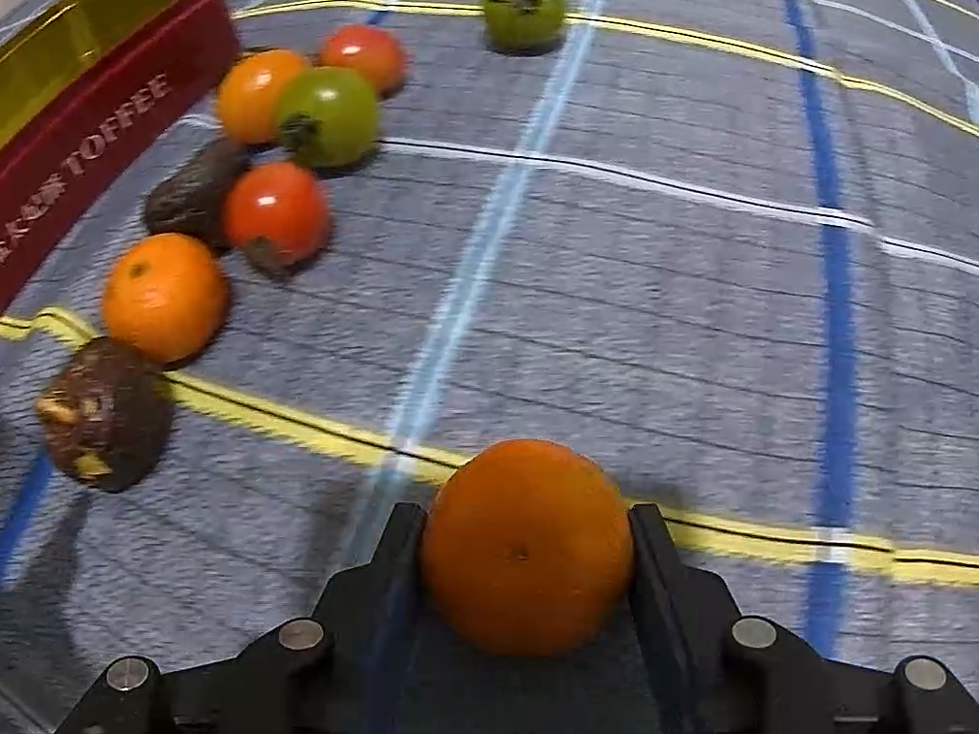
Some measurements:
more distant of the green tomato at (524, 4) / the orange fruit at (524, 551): the green tomato
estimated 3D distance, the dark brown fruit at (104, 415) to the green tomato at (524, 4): 21 cm
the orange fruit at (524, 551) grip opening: 4 cm
